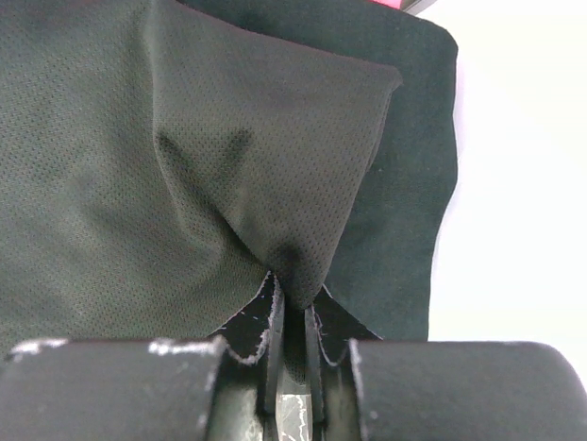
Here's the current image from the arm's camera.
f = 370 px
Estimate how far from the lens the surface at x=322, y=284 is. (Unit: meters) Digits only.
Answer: 0.120
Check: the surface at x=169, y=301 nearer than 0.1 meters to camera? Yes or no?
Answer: No.
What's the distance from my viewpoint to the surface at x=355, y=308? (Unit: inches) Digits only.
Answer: 7.6
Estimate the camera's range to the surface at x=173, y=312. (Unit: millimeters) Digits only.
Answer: 155
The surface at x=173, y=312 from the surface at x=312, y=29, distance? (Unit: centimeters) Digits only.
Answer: 14.2
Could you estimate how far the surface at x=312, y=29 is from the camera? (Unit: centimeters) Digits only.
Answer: 17.4
